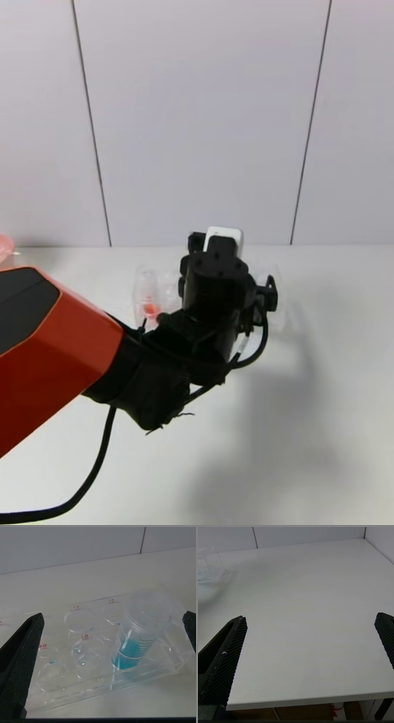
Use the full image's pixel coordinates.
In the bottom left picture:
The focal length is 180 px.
Operator: Distance between the point at x=139, y=687 and the rack at x=80, y=687 please
Robot: About 68 mm apart.
Operator: What distance is the rack at x=80, y=687 from the camera at?
Robot: Around 201 mm.
Operator: What's farther from the viewpoint: the point at x=78, y=648 or the point at x=92, y=547?
Robot: The point at x=92, y=547 is farther.
Operator: How far does the point at x=139, y=687 lie from the point of view of this shot?
Robot: 203 mm from the camera.
Operator: Give me the depth of the point at x=7, y=591.
Robot: The depth is 299 mm.
Operator: how far away is the point at x=70, y=647 from the camera in this shot
Robot: Close to 232 mm.
Operator: What's the depth of the point at x=109, y=577 in this frame?
Robot: 326 mm, roughly.
Operator: What is the direct line distance between the point at x=109, y=577 and the point at x=78, y=648?
Robot: Around 162 mm, point to point.
